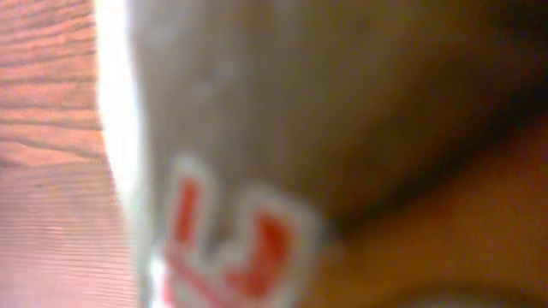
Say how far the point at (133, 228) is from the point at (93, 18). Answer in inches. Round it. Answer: About 6 inches
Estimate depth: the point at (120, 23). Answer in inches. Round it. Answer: About 6 inches
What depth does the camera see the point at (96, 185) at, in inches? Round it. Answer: About 8 inches
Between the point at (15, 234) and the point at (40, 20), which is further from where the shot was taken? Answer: The point at (15, 234)
